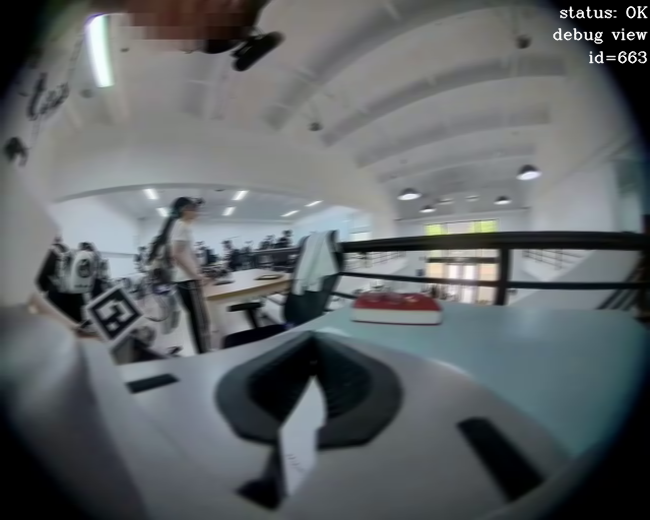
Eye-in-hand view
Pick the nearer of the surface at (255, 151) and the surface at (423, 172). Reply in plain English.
That's the surface at (255, 151).

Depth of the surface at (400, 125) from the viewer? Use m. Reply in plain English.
About 2.55 meters from the camera.

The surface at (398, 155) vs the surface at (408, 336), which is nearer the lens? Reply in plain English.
Should be the surface at (408, 336).

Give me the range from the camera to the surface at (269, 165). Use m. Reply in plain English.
2.68 meters from the camera.

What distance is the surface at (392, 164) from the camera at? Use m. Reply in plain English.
Roughly 3.92 meters.

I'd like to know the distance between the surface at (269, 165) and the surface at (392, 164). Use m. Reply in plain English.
Close to 3.54 meters.

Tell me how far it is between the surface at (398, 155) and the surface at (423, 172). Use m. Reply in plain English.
That's roughly 0.99 meters.

